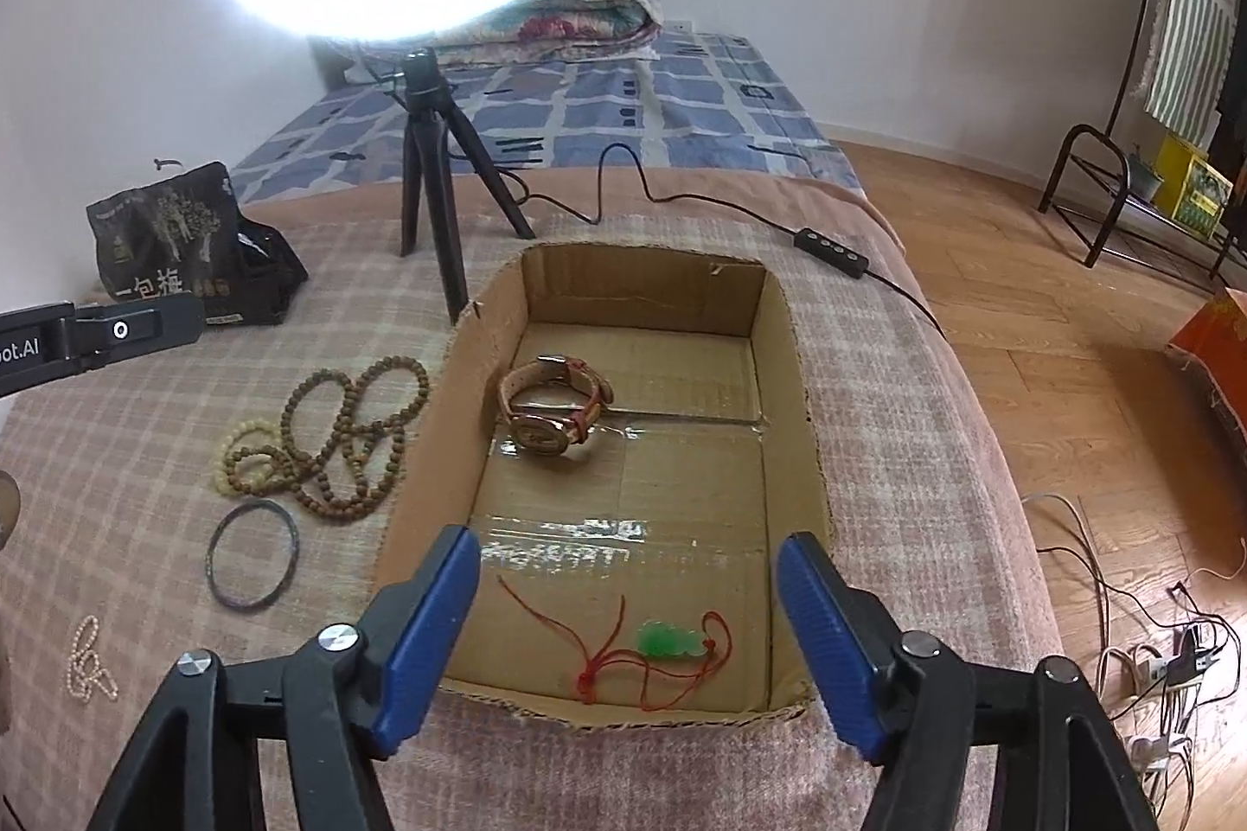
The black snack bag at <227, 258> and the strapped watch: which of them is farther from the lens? black snack bag
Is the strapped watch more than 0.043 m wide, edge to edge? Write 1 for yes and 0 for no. 1
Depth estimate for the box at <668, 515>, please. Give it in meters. 0.268
